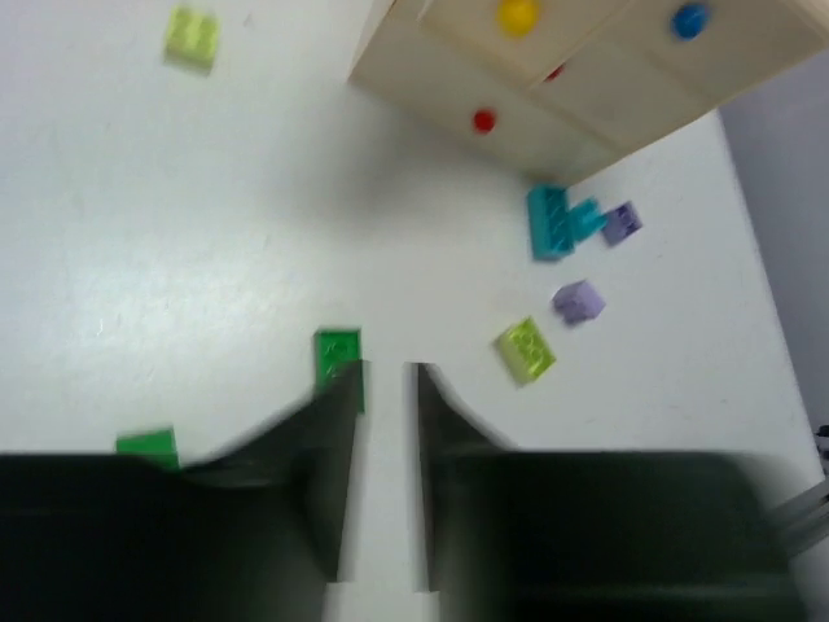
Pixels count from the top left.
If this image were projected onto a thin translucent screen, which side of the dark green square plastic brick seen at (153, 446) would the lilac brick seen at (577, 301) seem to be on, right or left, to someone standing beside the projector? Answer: right
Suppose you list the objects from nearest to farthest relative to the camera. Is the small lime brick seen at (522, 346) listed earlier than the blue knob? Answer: no
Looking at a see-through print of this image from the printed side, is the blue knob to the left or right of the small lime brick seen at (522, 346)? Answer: right
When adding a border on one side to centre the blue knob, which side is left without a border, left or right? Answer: left
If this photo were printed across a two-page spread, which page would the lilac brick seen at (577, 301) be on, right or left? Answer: right
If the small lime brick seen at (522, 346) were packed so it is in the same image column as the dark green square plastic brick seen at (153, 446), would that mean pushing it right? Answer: no
